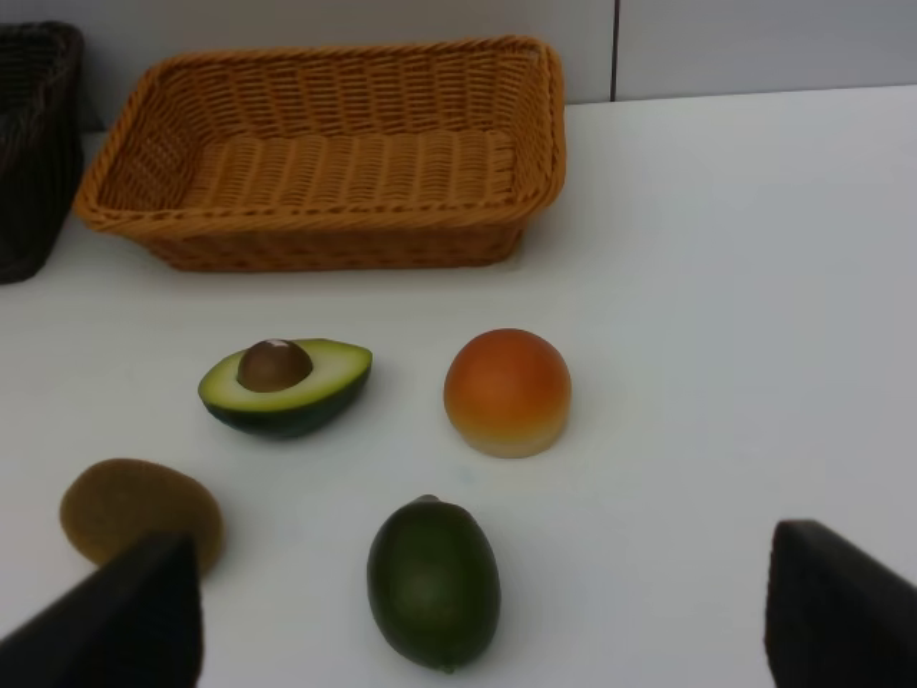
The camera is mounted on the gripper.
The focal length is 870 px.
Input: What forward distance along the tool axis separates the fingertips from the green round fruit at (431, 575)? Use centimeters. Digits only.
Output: 19.0
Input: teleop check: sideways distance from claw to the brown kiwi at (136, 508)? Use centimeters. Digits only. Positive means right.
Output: -14.2
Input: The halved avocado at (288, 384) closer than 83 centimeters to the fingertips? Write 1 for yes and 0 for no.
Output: 1
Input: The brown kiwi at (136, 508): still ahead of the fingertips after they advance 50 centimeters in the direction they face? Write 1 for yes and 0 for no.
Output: 0
